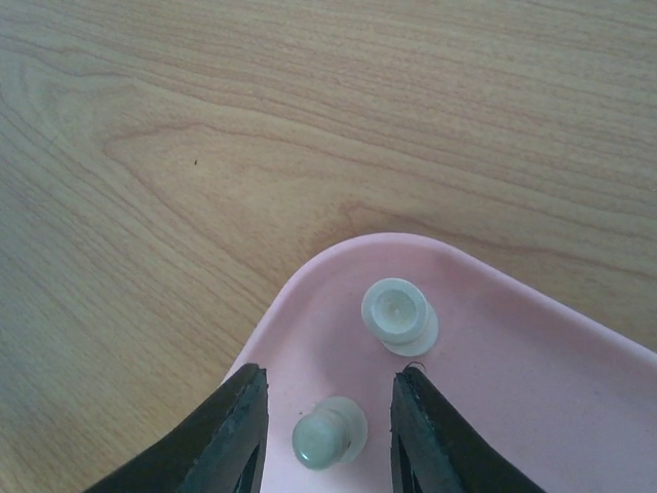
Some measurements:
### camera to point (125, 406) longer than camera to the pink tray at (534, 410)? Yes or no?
Yes

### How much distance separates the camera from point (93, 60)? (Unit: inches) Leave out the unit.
7.3

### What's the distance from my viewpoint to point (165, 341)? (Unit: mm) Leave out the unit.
134

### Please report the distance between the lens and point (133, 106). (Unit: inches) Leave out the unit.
6.6

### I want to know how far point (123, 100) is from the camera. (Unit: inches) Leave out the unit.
6.8

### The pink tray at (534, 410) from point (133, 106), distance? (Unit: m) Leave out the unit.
0.180

